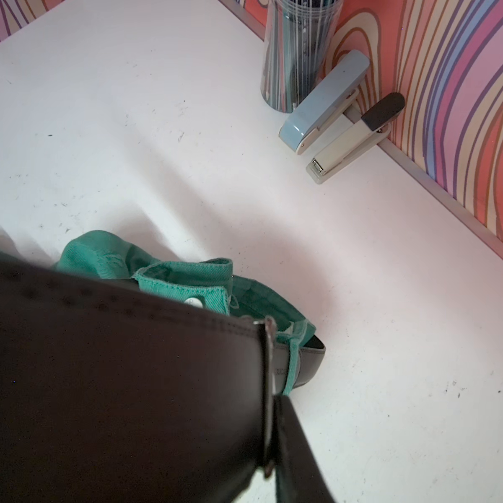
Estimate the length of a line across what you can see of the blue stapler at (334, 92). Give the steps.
Actual span ≈ 15.8 cm
Edges: (287, 144), (367, 58)
Span in pixels = √((367 - 287)² + (144 - 58)²) = 117 px
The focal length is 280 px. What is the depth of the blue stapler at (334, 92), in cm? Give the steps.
Distance from the camera = focal length × actual span / span in pixels = 280 × 15.8 / 117 = 37.8 cm
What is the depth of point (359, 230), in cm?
40.6
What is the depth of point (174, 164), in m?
0.411
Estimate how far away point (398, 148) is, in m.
0.455
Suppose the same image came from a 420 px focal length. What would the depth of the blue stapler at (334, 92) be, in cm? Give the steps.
Distance from the camera = focal length × actual span / span in pixels = 420 × 15.8 / 117 = 56.7 cm
